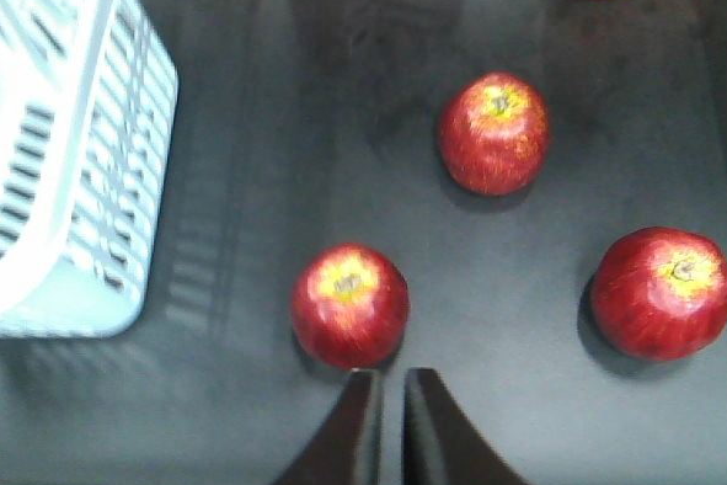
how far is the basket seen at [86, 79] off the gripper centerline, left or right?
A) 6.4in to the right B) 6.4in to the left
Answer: B) 6.4in to the left
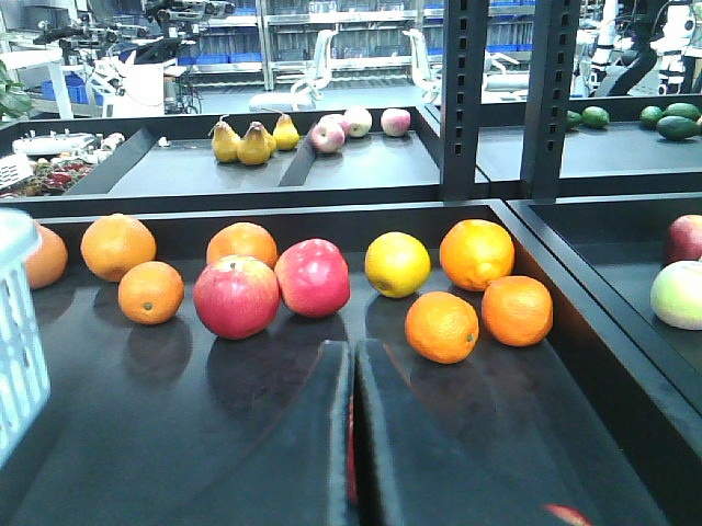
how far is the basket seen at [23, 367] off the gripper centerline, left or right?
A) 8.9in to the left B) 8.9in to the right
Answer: A) 8.9in to the left
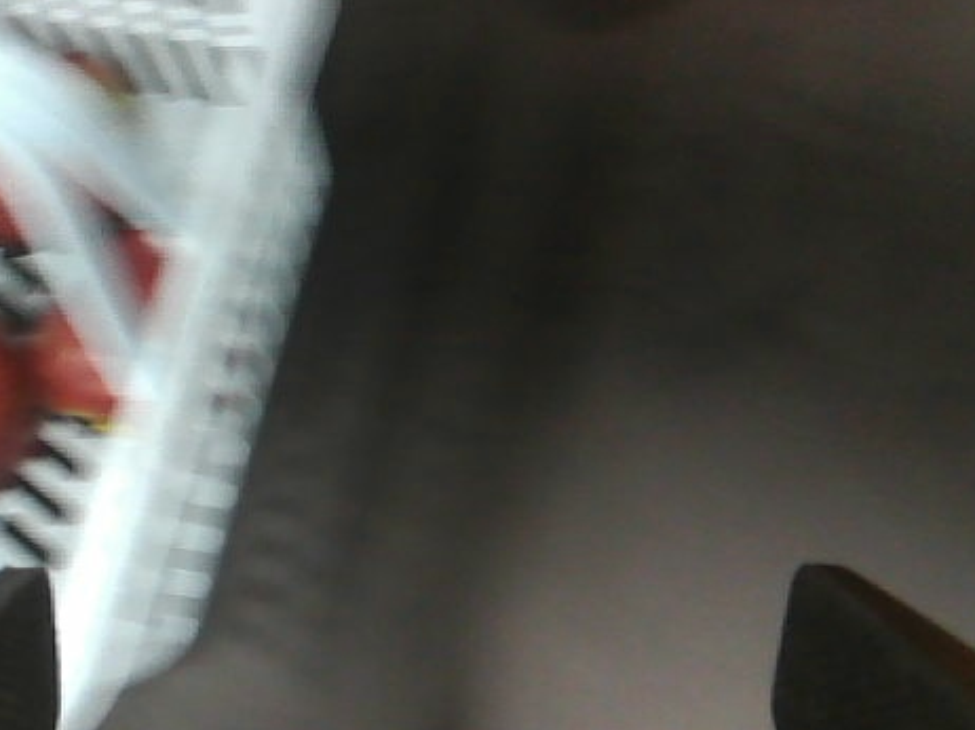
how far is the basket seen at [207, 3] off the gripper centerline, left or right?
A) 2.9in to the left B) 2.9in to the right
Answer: A) 2.9in to the left
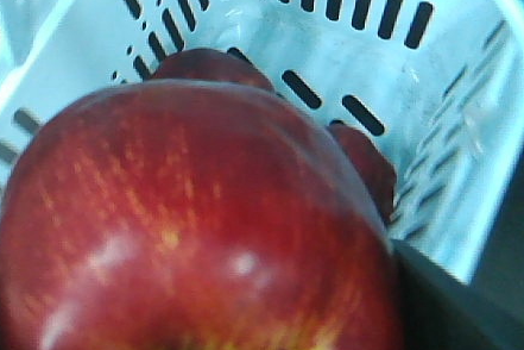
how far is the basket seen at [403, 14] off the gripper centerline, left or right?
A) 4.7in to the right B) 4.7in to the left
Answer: A) 4.7in to the right
